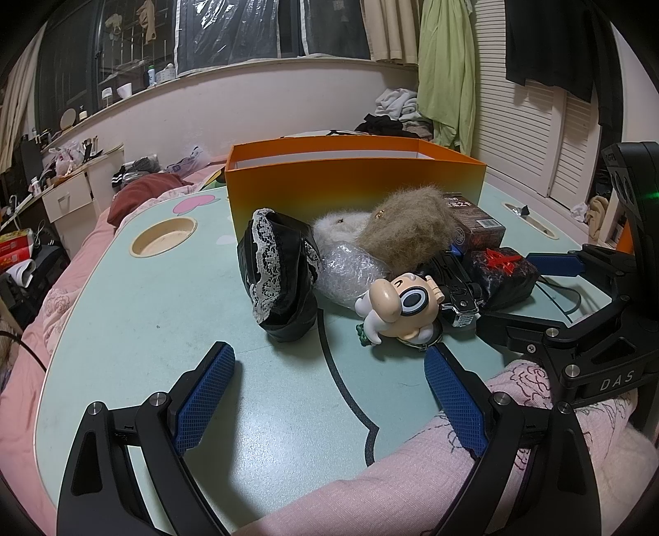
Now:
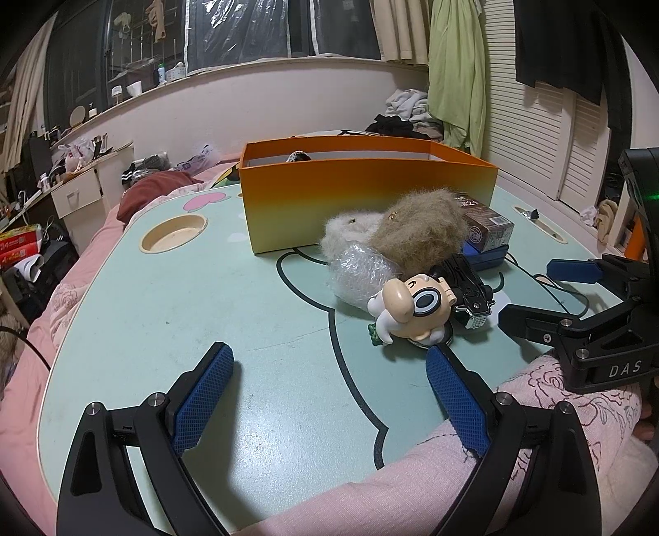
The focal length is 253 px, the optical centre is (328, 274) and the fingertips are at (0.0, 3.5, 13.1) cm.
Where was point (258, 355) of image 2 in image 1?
[248, 357]
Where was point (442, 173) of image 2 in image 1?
[431, 172]
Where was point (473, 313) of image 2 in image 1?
[460, 311]
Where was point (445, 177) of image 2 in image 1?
[433, 175]
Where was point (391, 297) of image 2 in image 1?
[378, 297]
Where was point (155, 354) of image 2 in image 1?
[147, 358]
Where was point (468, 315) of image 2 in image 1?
[455, 313]
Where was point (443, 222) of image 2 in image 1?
[430, 218]
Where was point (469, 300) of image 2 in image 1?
[456, 298]
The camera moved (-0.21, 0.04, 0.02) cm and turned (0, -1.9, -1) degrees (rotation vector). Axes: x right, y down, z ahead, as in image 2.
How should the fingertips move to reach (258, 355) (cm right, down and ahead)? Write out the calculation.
Match in image 1: (248, 357)
Lens distortion: small
Without the rotation = (248, 357) rotated by (0, 1.9, 1) degrees = (256, 355)
Disparity in x = 256 - 258 = -2 px, too small to triangulate
Estimated depth ~ 12.3 cm
Right of the camera ~ -3.6 cm
Down from the camera ~ 4.2 cm
From the fingertips = (right, down, depth) - fingertips = (-3.6, 4.2, 12.3) - (0.0, 3.5, 13.1) = (-3.6, 0.7, -0.8) cm
If I closed now, would that point be between the fingertips? maybe
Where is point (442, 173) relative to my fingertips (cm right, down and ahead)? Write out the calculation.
Match in image 1: (431, 172)
Lens distortion: too large to triangulate
Estimated depth ~ 17.9 cm
Right of the camera ~ 9.3 cm
Down from the camera ~ -8.2 cm
From the fingertips = (right, down, depth) - fingertips = (9.3, -8.2, 17.9) - (0.0, 3.5, 13.1) = (9.3, -11.7, 4.8) cm
If I closed now, would that point be between the fingertips? no
